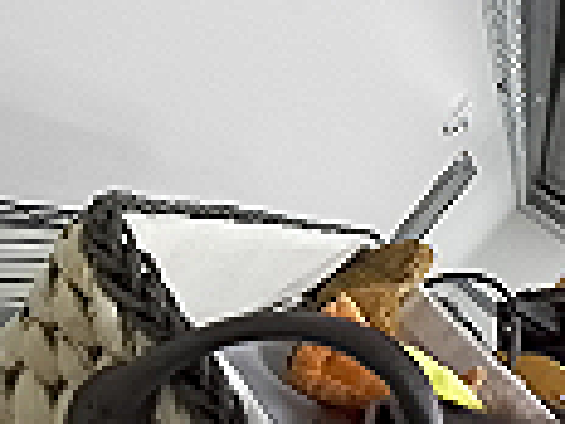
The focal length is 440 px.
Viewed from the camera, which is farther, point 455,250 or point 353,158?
point 455,250

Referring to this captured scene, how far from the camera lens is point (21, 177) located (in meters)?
0.600

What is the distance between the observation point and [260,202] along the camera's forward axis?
1002 millimetres

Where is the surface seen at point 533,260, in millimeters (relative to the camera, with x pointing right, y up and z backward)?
(2300, -445, -3780)

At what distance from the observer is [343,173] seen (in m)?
1.170

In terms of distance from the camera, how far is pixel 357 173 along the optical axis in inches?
48.10

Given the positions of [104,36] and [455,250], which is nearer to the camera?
[104,36]

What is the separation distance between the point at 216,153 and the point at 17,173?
31.1 centimetres

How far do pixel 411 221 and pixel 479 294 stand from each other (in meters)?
2.518

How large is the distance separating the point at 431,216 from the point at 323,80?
136.9 cm

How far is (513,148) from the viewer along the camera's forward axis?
222.2cm

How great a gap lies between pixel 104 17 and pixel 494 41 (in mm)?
1132

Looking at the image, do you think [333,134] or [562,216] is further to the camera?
[562,216]

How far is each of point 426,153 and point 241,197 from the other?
31.61 inches

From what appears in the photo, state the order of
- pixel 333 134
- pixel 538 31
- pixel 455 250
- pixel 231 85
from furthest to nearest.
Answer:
pixel 455 250, pixel 538 31, pixel 333 134, pixel 231 85

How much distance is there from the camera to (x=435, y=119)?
1.342 meters

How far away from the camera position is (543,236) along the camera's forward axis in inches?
149.59

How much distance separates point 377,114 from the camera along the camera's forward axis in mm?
1087

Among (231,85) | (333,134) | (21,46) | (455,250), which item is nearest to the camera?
(21,46)

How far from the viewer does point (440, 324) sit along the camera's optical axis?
0.444 m

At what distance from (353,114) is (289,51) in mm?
302

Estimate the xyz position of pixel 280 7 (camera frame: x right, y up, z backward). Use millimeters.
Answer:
(-2, 314, -683)

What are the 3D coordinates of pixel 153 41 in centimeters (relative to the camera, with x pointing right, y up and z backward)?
(-16.6, 22.1, -59.3)
